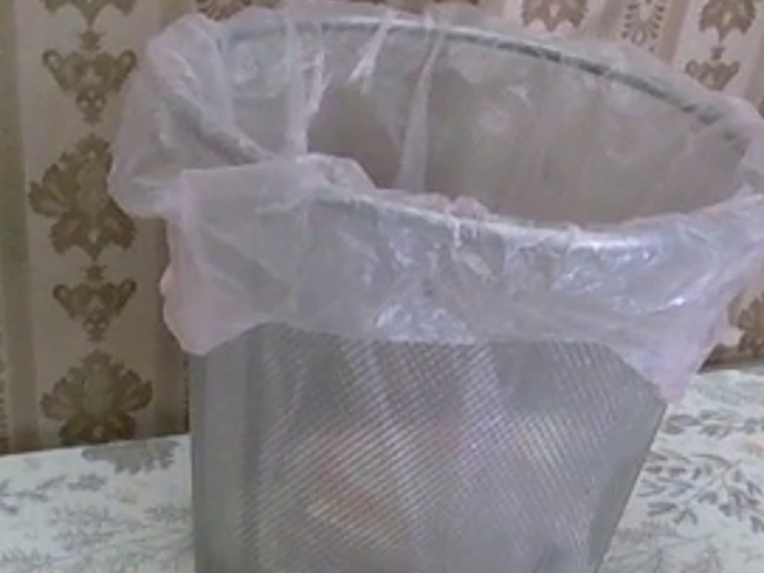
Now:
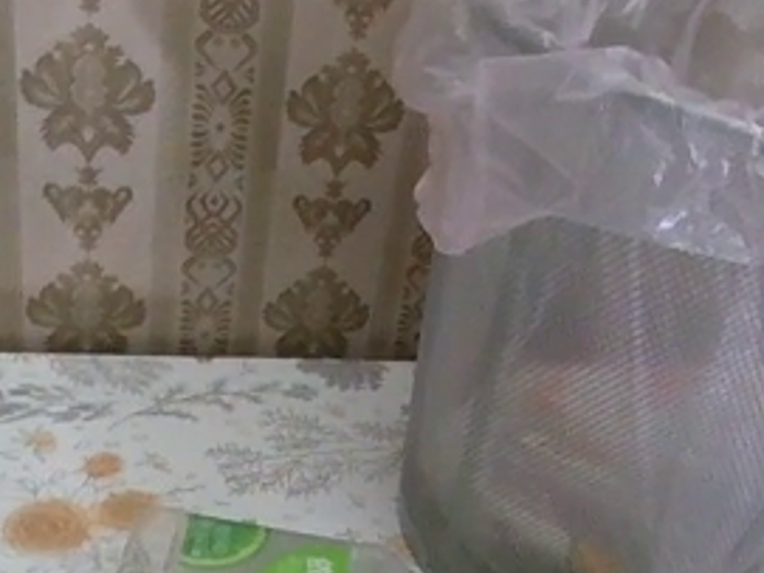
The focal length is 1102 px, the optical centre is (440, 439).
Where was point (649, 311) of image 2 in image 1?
[387, 398]
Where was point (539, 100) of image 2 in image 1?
[243, 208]
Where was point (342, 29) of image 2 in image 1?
[75, 116]
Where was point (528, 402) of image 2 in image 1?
[291, 491]
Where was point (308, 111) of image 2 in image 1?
[53, 201]
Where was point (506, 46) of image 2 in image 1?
[208, 154]
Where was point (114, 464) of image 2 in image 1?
out of view
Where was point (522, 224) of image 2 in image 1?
[249, 328]
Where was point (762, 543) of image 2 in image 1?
out of view
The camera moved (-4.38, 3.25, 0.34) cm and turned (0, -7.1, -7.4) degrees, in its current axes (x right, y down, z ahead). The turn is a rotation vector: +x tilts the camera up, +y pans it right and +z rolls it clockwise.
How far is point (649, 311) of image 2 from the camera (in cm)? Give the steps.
Match in image 1: (387, 398)
Lens distortion: small
With the camera's turn undone = (387, 398) rotated by (0, 7.1, 7.4) degrees = (529, 400)
Shift in x = 529 - 649 = -120 px
Pixels from centre = 529 - 440 = 89 px
Depth = (focal length * move right - pixels from centre * move ahead) / shift = (1102 * (-4.38) - 89 * 0.34) / (-120) = (-4826.76 - 30.26) / (-120) = -4857.02 / (-120) = 40.5 cm
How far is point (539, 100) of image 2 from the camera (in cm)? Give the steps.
Match in image 1: (243, 208)
Lens distortion: small
With the camera's turn undone = (243, 208) rotated by (0, 7.1, 7.4) degrees = (412, 196)
Shift in x = 412 - 539 = -127 px
Pixels from centre = 412 - 440 = -28 px
Depth = (focal length * move right - pixels from centre * move ahead) / shift = (1102 * (-4.38) - (-28) * 0.34) / (-127) = (-4826.76 - (-9.52)) / (-127) = -4817.24 / (-127) = 37.9 cm
